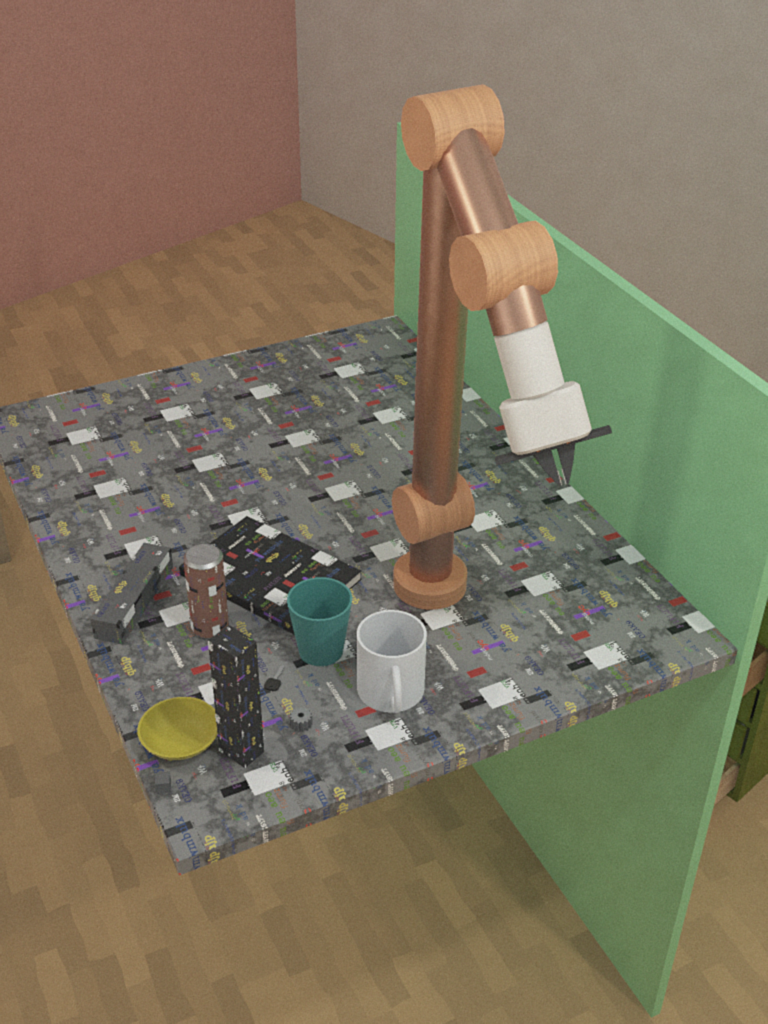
How much distance separates the camera from pixel <469, 971>? Give it in meters.
=> 2.39
is the camera less than 1 meter away from the bowl seen at <178, 728>
(Y/N)
=> N
Is distance camera to the can seen at <206, 590> smaller than 3 meters? (Y/N)
=> Y
